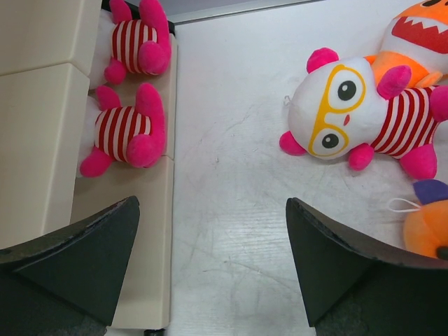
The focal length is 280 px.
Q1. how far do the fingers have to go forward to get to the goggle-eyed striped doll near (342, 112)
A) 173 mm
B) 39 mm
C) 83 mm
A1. A

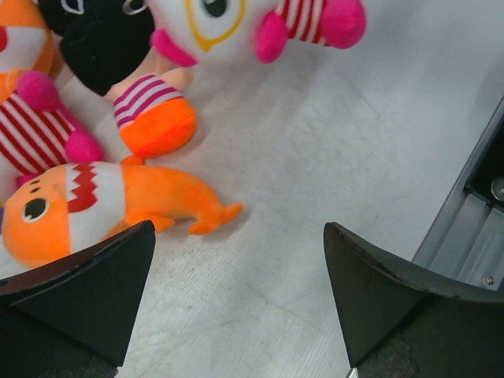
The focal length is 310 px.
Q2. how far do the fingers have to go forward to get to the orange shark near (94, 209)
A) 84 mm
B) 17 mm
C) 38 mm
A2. A

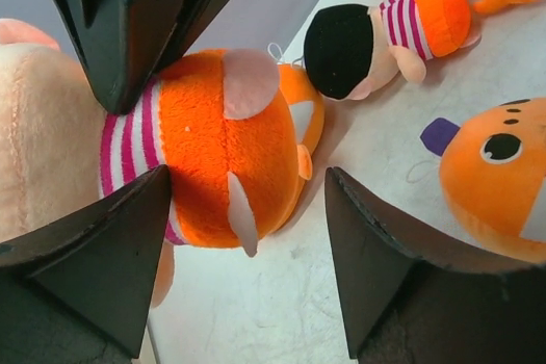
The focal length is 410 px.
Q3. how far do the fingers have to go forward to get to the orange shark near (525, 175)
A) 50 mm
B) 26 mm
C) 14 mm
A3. A

